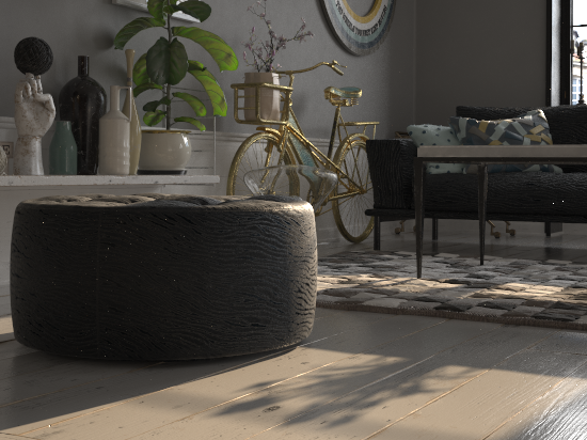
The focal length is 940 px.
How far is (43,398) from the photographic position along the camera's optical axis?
173cm

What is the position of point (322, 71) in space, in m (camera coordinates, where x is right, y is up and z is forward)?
(0.17, 0.86, 5.43)

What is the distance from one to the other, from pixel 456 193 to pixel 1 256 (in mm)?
2241

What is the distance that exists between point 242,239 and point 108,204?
0.31 meters

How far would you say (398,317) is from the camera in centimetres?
268

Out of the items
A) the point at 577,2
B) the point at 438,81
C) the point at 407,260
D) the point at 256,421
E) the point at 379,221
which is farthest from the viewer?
the point at 577,2

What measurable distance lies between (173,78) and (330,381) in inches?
83.2

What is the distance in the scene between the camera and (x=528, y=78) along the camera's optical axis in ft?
20.2

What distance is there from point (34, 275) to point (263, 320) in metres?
0.50

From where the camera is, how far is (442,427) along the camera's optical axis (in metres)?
1.55

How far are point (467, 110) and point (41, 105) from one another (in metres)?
2.74

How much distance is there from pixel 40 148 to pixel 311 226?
1425 millimetres

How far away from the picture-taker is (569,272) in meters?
3.75

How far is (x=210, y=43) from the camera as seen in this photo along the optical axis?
3970mm

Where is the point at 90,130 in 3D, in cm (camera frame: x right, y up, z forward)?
(-76, 33, 353)

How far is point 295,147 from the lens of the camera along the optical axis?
4779mm

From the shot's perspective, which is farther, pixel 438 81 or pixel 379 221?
pixel 438 81

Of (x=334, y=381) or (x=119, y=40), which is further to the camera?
(x=119, y=40)

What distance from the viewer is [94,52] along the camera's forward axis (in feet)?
12.4

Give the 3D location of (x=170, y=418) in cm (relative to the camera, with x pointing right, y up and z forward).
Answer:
(-21, -33, 160)

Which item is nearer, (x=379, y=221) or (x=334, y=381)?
(x=334, y=381)

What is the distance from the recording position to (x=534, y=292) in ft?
10.3

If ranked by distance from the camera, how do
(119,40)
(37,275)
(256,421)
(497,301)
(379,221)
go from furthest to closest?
(379,221) → (119,40) → (497,301) → (37,275) → (256,421)
